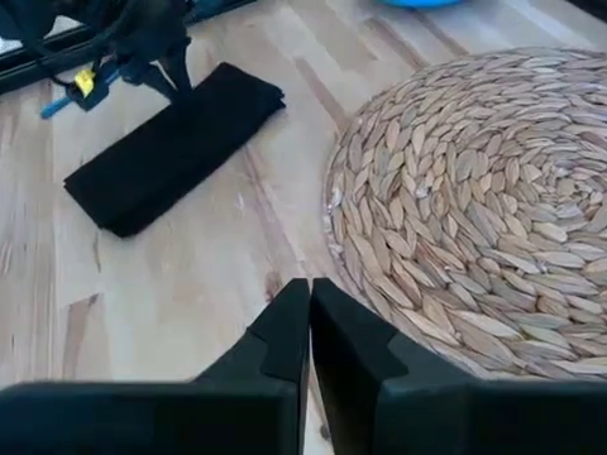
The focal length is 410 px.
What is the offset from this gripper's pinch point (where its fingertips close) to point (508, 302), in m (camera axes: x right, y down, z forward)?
(0.138, 0.033, 0.182)

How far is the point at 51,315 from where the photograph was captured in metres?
0.338

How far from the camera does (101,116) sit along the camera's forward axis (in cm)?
48.6

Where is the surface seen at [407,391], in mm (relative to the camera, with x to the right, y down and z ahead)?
(13, 21, 53)

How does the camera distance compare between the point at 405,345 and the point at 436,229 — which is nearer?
the point at 405,345

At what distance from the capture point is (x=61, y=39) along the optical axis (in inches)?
22.37

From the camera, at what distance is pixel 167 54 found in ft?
1.322

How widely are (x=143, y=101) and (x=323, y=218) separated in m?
0.288

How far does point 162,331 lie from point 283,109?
0.266 meters

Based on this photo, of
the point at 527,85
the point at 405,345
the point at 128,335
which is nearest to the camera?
the point at 405,345

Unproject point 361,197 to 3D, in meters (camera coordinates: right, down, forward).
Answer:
(0.049, -0.026, 0.360)

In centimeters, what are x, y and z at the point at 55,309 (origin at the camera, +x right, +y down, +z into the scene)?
(-21.5, 7.1, 34.1)

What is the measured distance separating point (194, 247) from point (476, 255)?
0.757 ft

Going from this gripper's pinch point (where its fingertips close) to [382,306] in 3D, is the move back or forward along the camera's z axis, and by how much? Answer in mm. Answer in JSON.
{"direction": "forward", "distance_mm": 191}

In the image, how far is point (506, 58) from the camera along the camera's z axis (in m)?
0.450

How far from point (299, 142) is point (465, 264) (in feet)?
0.653

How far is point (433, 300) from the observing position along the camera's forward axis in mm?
298

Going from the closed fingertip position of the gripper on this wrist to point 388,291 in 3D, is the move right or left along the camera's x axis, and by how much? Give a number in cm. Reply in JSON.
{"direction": "right", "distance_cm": 5.9}

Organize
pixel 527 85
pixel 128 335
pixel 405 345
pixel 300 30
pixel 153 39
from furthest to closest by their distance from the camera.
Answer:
pixel 300 30 → pixel 527 85 → pixel 153 39 → pixel 128 335 → pixel 405 345

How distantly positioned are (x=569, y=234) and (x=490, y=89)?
18.0 cm

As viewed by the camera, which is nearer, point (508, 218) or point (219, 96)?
point (508, 218)

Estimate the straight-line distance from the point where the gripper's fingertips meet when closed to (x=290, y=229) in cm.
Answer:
25.1

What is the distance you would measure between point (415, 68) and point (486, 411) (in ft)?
1.572

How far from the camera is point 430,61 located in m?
0.466

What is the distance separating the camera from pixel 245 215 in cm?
37.4

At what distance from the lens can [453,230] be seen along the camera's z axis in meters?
0.330

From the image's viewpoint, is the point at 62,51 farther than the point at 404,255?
Yes
